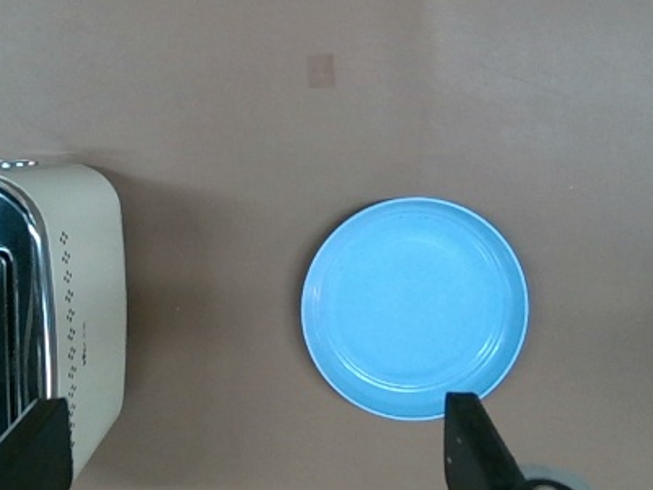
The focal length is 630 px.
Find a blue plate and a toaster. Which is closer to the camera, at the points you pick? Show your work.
Blue plate: pixel (414, 311), depth ~ 56.9 cm
Toaster: pixel (5, 249), depth ~ 39.0 cm
Compare the depths: 39.0 < 56.9
Closer: toaster
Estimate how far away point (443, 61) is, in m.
0.564
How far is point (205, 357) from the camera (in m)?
0.578
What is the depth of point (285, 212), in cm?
57.1
